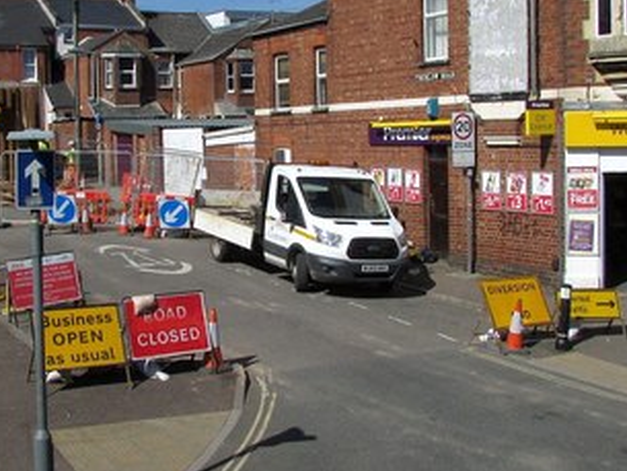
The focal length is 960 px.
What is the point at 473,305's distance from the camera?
1787 cm

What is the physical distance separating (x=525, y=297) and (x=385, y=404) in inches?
171

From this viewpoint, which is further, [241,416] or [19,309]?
[19,309]

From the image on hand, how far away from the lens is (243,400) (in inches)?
461

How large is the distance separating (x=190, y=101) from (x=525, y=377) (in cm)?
3850

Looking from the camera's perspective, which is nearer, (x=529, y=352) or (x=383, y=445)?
(x=383, y=445)

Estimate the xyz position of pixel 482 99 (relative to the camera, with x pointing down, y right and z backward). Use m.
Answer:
(-2.91, 3.61, -20.36)

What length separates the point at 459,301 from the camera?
18285 mm

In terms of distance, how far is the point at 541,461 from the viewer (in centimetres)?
949

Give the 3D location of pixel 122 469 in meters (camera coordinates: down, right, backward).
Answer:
(2.22, -1.82, -9.30)

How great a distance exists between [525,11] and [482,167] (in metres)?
3.49

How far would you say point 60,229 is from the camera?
94.5ft

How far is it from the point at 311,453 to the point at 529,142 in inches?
443

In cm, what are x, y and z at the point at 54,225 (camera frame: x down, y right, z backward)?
(-32, -788, -2913)

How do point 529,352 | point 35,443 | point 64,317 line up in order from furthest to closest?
point 529,352 > point 64,317 > point 35,443

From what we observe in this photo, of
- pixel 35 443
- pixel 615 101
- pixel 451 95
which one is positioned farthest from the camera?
pixel 451 95

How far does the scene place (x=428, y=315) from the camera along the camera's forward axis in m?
17.0

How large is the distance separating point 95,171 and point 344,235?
99.6 feet

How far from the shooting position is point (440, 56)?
2190cm

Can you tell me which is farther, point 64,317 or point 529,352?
point 529,352

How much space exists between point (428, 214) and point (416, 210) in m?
0.37

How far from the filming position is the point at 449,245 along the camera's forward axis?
22.0 m

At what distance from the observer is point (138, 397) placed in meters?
11.7
